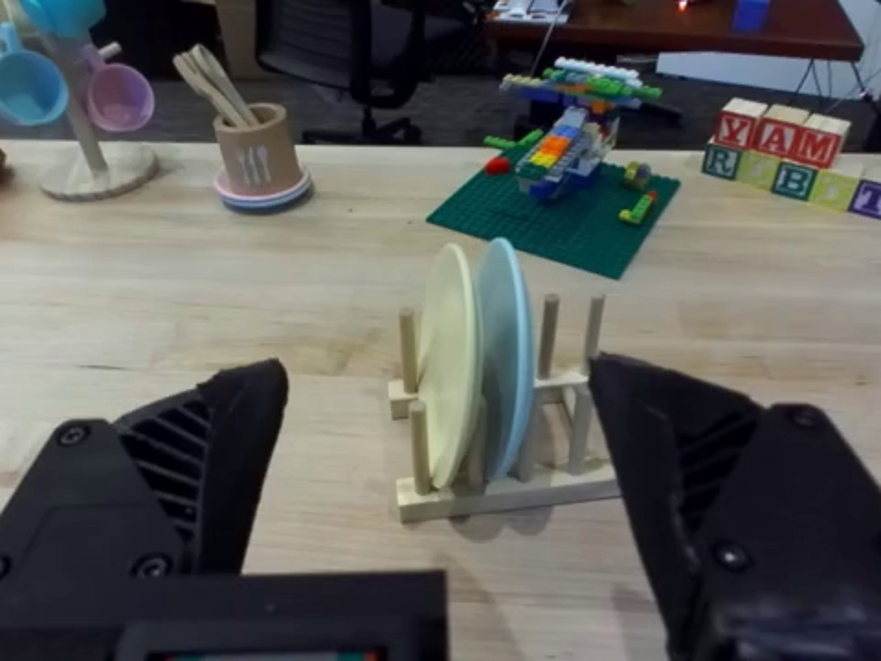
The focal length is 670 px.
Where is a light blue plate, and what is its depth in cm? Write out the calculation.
Location: (509, 366)
Edges: (500, 239), (511, 464)
Size in the image = sqrt((511 - 500)**2 + (464 - 239)**2) = 225 px
True size ~ 10.1 cm
Distance from the camera = focal length * true size / size in the image = 670 * 10.1 / 225 = 30.1 cm
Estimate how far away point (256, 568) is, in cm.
31.0
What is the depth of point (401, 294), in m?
0.466
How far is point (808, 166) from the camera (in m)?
0.539
